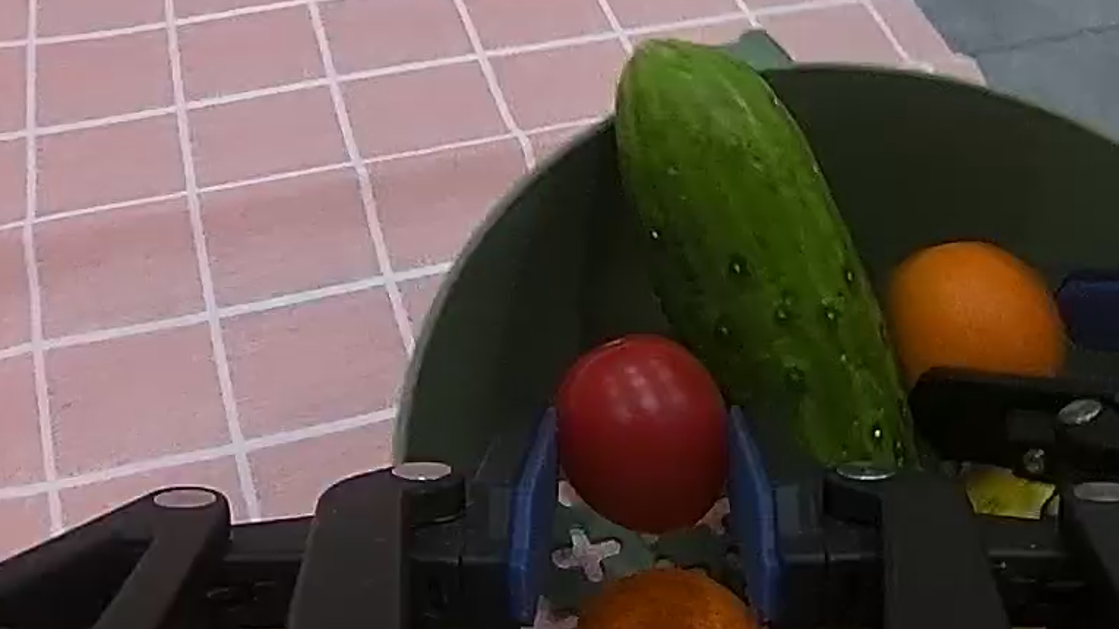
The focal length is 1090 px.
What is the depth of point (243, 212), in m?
0.277
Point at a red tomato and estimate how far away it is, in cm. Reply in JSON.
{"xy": [637, 408], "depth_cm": 14.2}
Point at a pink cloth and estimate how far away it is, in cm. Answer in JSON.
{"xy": [10, 79], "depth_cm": 29.2}
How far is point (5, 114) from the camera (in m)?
0.282
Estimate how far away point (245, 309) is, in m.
0.258
